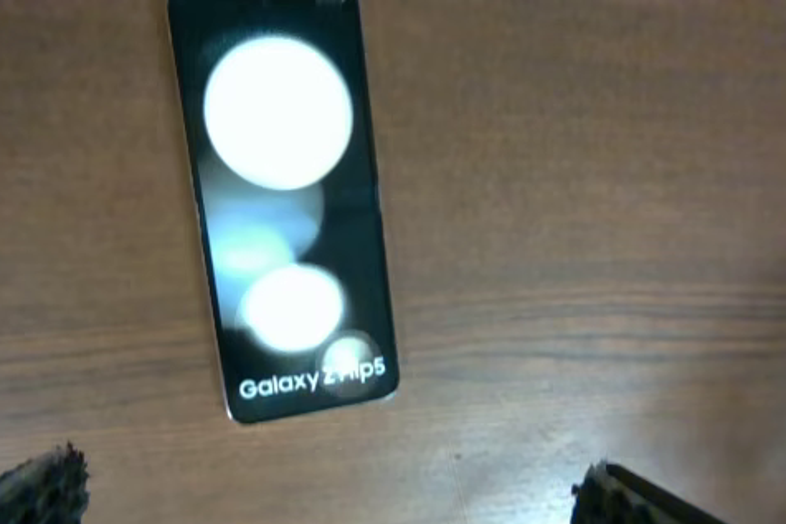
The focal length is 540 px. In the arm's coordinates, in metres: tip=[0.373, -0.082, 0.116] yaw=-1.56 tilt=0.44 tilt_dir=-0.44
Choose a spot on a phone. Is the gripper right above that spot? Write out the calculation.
Phone: at (266, 52)
Going straight down, the gripper lands at: (279, 365)
Gap right in the picture ≈ -0.005 m
Gap up in the picture ≈ 0.120 m
Picture right, in the arm's axes = (cos(yaw), sin(yaw)) = (cos(-1.56), sin(-1.56)) = (0.011, -1.000)
Picture up, in the arm's axes = (-sin(yaw), cos(yaw)) = (1.000, 0.011)
Move = gap right × picture right + gap up × picture up = -0.005 × (0.011, -1.000) + 0.120 × (1.000, 0.011) = (0.120, 0.006) m
New position = tip + move = (0.373, -0.082) + (0.120, 0.006) = (0.493, -0.076) m
Distance to move = √(0.120² + 0.006²) = 0.120 m
Lined up (within 0.02 m)? 0.120 ≥ 0.02, so no
